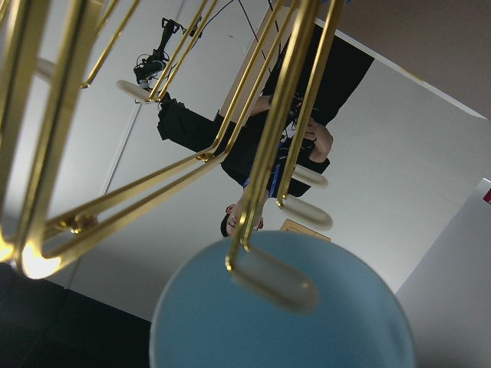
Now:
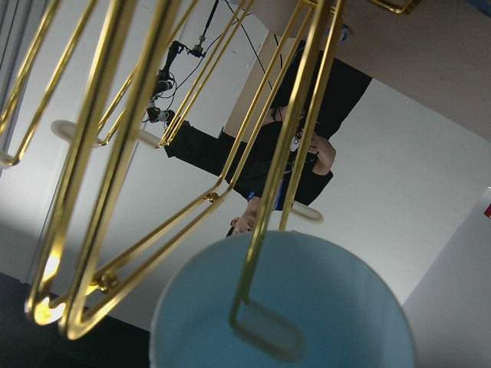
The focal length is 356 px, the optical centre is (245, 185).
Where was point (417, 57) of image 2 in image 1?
[430, 18]
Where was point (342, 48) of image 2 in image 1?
[347, 16]
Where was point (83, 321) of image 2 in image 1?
[45, 257]
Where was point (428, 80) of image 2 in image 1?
[438, 47]
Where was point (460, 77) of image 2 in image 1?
[476, 39]
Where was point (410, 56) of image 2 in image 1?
[423, 17]
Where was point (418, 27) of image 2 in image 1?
out of view
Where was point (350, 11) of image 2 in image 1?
out of view
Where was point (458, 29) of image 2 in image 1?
out of view
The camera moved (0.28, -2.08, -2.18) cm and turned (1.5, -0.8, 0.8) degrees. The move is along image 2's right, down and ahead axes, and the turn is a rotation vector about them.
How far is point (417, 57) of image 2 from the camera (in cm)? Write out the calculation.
Match in image 1: (430, 18)
Lens distortion: small
With the camera's turn undone = (430, 18) rotated by (-1.5, 0.8, -0.8) degrees = (432, 25)
Parallax in y = 25 - 57 = -32 px
Pixels from centre = 25 - 185 = -160 px
Depth = (focal length * move down - pixels from centre * move ahead) / parallax = (356 * (-2.08) - (-160) * (-2.18)) / (-32) = (-740.48 - 348.8) / (-32) = -1089.28 / (-32) = 34.0 cm
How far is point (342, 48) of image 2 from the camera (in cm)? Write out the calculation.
Match in image 1: (347, 16)
Lens distortion: small
With the camera's turn undone = (347, 16) rotated by (-1.5, 0.8, -0.8) degrees = (349, 25)
Parallax in y = 25 - 48 = -23 px
Pixels from centre = 25 - 185 = -160 px
Depth = (focal length * move down - pixels from centre * move ahead) / parallax = (356 * (-2.08) - (-160) * (-2.18)) / (-23) = (-740.48 - 348.8) / (-23) = -1089.28 / (-23) = 47.4 cm
